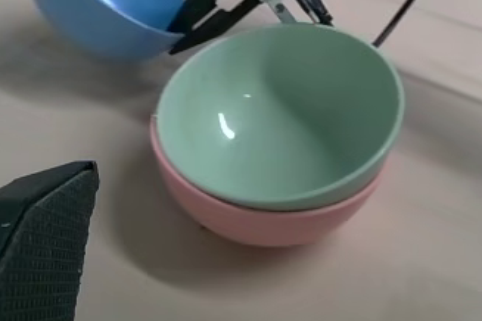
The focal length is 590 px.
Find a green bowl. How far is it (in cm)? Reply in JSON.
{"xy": [282, 118], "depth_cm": 36.5}
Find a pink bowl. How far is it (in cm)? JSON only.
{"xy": [260, 228], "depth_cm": 27.7}
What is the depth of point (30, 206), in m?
0.075
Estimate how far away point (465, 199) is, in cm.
35.8
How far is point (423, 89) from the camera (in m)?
0.447
